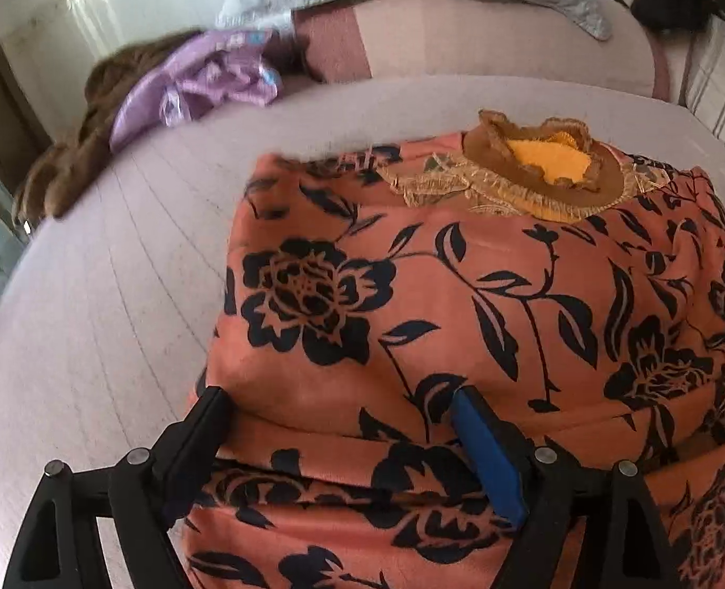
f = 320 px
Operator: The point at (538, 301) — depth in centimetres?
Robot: 13.0
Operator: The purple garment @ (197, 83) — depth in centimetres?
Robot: 32.0
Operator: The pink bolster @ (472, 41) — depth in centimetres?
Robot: 36.4
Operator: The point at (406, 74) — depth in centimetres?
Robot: 41.5
